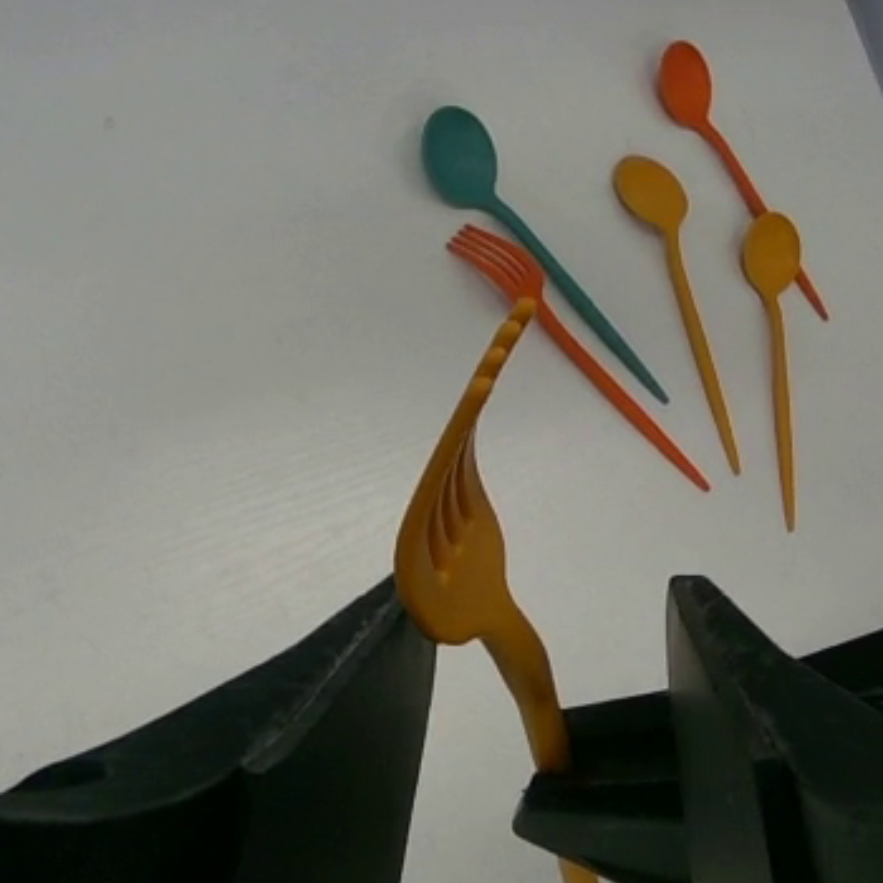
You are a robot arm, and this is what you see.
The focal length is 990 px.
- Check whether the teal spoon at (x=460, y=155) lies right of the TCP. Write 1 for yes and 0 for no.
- 0
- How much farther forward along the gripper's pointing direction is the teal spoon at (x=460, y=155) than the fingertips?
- Approx. 316 mm.
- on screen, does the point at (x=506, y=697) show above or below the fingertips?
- Below.
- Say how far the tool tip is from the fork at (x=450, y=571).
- Approx. 22 mm.
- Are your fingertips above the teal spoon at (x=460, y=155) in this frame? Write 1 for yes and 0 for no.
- 0.
